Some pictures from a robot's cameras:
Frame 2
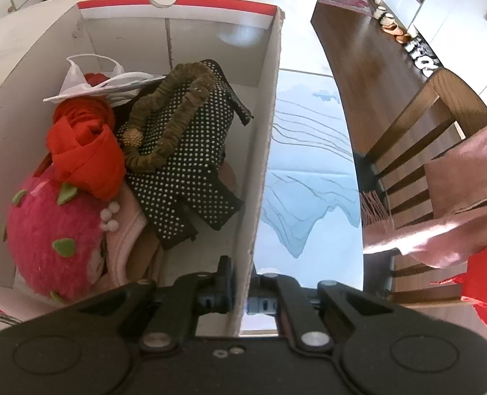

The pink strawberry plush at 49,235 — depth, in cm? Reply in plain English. The distance from the camera to the pink strawberry plush at 49,235 is 12.2cm.
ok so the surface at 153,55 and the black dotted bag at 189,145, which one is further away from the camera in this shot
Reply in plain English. Depth comparison of the surface at 153,55 and the black dotted bag at 189,145: the farther is the surface at 153,55.
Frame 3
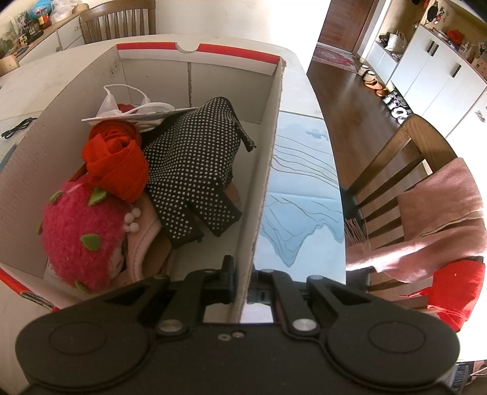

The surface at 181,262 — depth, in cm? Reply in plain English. From where the picture was taken, the surface at 181,262 is about 18.7cm away.
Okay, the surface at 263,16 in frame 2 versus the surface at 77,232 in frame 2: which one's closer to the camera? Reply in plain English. Between the surface at 263,16 in frame 2 and the surface at 77,232 in frame 2, the one more in the foreground is the surface at 77,232 in frame 2.
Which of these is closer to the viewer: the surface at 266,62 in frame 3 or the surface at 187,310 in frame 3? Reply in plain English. Comparing the surface at 266,62 in frame 3 with the surface at 187,310 in frame 3, the nearer to the camera is the surface at 187,310 in frame 3.
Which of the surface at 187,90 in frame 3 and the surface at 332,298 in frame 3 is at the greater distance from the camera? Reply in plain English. Of the pair the surface at 187,90 in frame 3 and the surface at 332,298 in frame 3, the one farther out is the surface at 187,90 in frame 3.
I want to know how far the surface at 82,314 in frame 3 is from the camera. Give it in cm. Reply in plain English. From where the picture was taken, the surface at 82,314 in frame 3 is about 5.0cm away.
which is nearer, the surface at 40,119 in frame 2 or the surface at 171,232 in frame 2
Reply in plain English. The nearer to the camera, of the surface at 40,119 in frame 2 and the surface at 171,232 in frame 2, is the surface at 171,232 in frame 2.
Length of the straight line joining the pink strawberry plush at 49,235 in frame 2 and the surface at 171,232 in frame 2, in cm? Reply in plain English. Straight-line distance, the pink strawberry plush at 49,235 in frame 2 to the surface at 171,232 in frame 2: 7.4cm.
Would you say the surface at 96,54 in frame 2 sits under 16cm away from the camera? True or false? False
